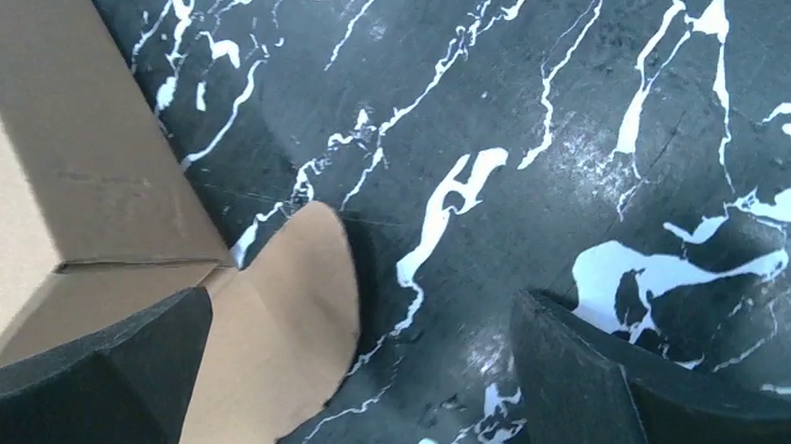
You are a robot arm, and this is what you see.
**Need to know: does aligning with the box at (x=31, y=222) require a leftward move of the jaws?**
yes

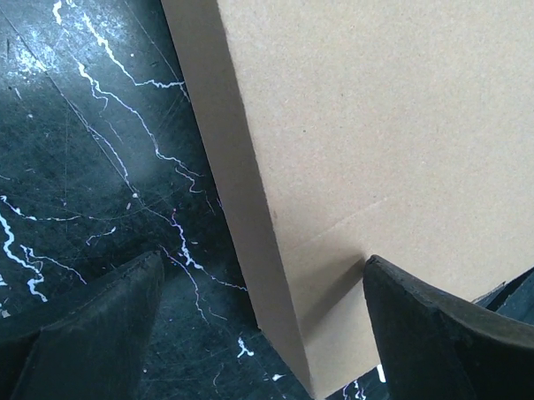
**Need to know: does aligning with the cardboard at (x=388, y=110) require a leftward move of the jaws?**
no

